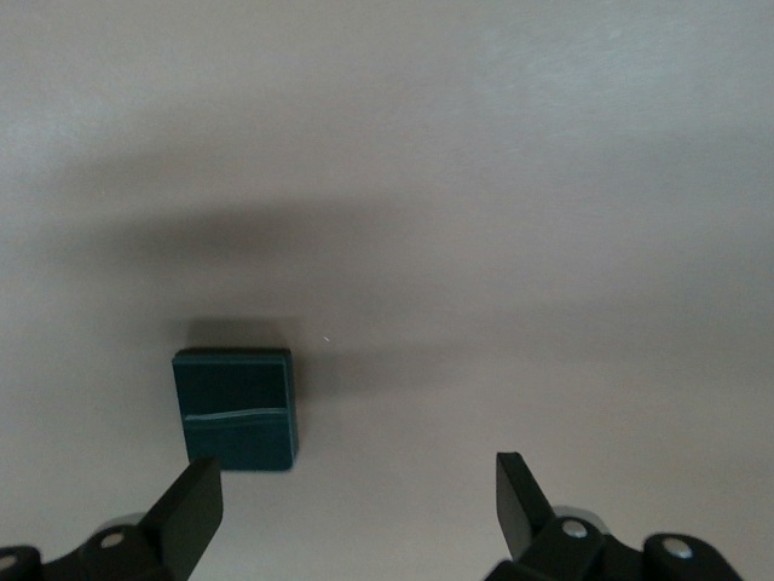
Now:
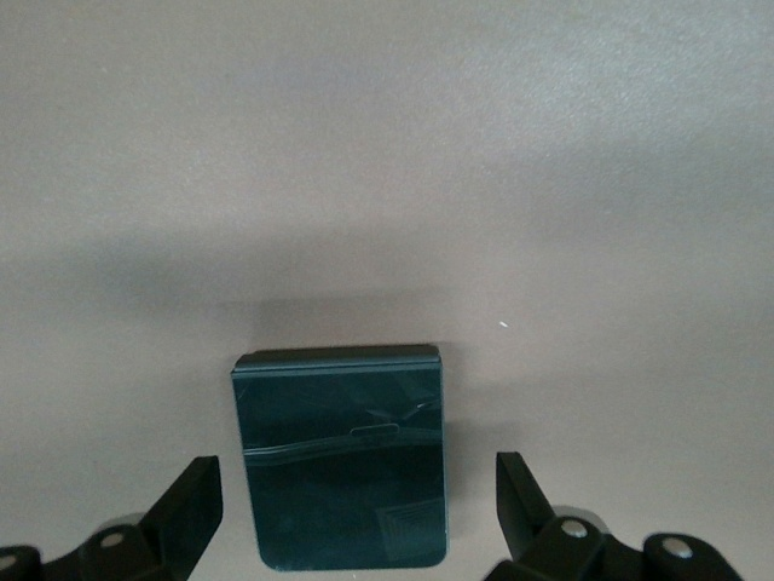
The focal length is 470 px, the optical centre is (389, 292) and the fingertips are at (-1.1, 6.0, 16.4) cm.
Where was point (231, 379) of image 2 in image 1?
[172, 365]
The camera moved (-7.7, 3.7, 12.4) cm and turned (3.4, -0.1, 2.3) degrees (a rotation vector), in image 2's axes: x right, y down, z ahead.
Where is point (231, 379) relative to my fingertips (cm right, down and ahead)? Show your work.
Match in image 1: (172, 365)
Lens distortion: too large to triangulate
Estimated depth ≈ 16.0 cm
Right of the camera = (x − centre x) × depth ÷ focal length = (231 − 389) × 16.0 ÷ 470 = -5.4 cm
Down from the camera = (y − centre y) × depth ÷ focal length = (379 − 292) × 16.0 ÷ 470 = 3.0 cm
Offset = (right, down, depth) − fingertips = (-5.4, 3.0, 16.0) − (-1.1, 6.0, 16.4) = (-4.3, -3.0, -0.4) cm
Between the fingers? no
